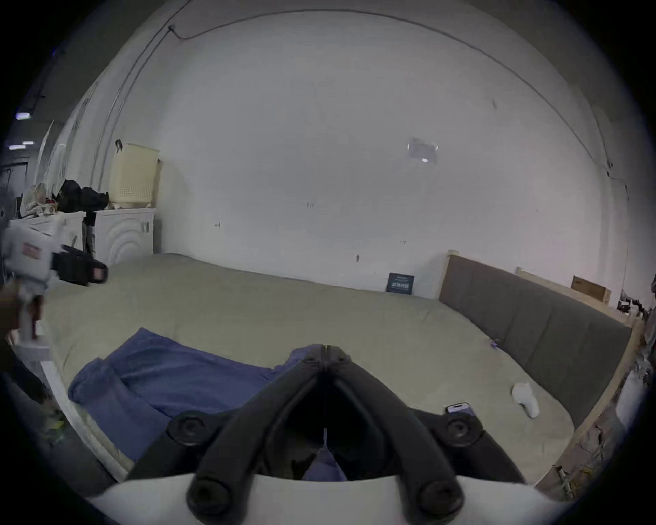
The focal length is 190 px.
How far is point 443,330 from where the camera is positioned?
2.253 ft

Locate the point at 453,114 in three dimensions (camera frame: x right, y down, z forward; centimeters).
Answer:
(95.0, -112.6, 97.7)

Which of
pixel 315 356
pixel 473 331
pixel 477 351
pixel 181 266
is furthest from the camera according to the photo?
pixel 181 266

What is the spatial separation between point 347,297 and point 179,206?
1.43 meters

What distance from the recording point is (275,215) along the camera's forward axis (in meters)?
1.19

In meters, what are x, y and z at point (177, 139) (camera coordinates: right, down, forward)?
(-1.277, -1.040, 1.088)

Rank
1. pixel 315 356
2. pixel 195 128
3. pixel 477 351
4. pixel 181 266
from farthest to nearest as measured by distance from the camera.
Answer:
pixel 195 128 > pixel 181 266 > pixel 477 351 > pixel 315 356

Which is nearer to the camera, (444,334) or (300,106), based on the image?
(444,334)

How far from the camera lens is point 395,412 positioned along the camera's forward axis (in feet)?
0.17

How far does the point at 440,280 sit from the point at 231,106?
1999 mm

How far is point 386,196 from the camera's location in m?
1.13

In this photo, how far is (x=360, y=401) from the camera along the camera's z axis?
0.06m

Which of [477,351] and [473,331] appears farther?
[473,331]

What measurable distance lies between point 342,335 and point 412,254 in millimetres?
818

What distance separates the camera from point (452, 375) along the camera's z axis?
1.398 feet

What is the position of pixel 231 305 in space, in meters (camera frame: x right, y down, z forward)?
(-0.375, 0.166, 0.683)

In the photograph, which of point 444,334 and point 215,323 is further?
point 444,334

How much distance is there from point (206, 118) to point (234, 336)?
1620 mm

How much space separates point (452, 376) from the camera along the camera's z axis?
0.42 metres

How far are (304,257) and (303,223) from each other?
21.5 cm

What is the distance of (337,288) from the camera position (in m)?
1.12

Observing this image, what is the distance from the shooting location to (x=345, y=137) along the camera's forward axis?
1.07 metres

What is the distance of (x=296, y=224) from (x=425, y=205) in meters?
0.85
